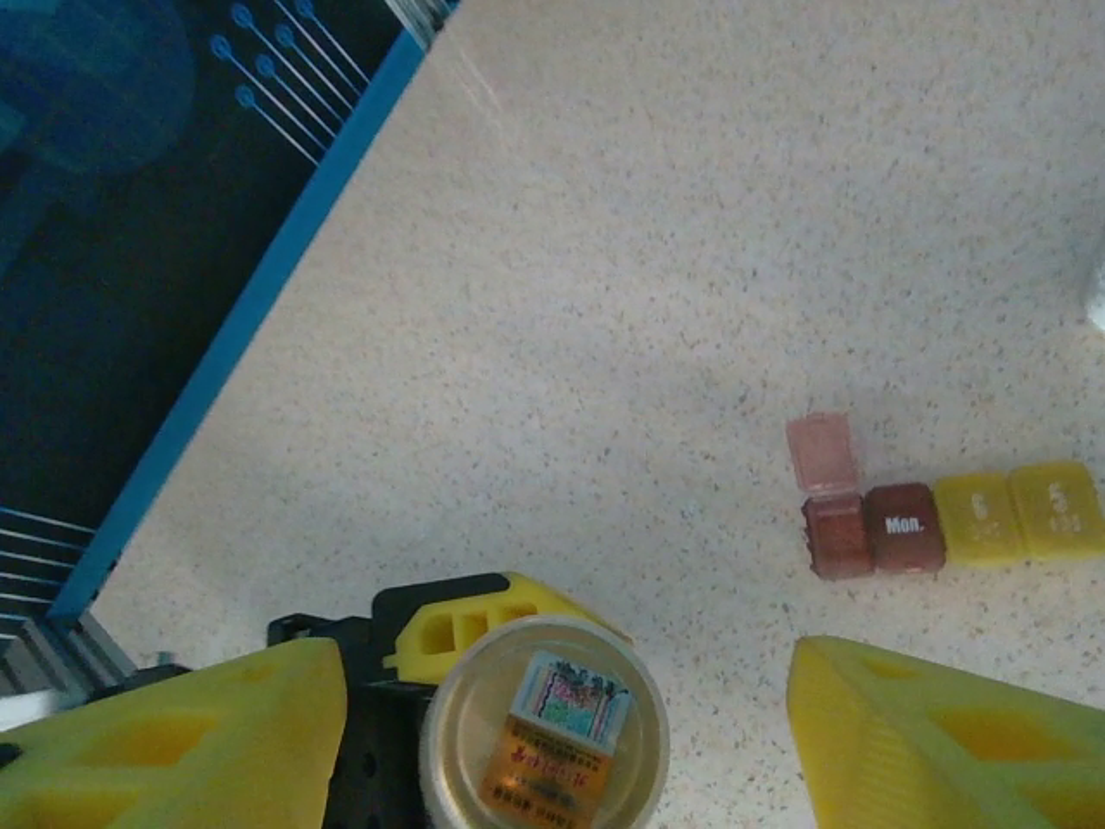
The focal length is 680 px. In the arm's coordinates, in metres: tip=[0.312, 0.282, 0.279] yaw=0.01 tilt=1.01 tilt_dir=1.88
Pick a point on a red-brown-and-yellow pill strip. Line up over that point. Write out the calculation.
Red-brown-and-yellow pill strip: at (950, 520)
Where the gripper would land: (629, 690)
Error right in the picture ≈ 0.075 m
Error up in the picture ≈ 0.085 m
Picture right, in the arm's axes = (cos(yaw), sin(yaw)) = (cos(0.01), sin(0.01)) = (1.000, 0.010)
Picture up, in the arm's axes = (-sin(yaw), cos(yaw)) = (-0.010, 1.000)
Move = error right * picture right + error up * picture up = 0.075 * (1.000, 0.010) + 0.085 * (-0.010, 1.000) = (0.074, 0.086) m
New position = tip + move = (0.312, 0.282) + (0.074, 0.086) = (0.386, 0.368) m
Length of the move = sqrt(0.074^2 + 0.086^2) = 0.113 m
Lined up to begin with (within 0.02 m)? 0.113 >= 0.02, so no
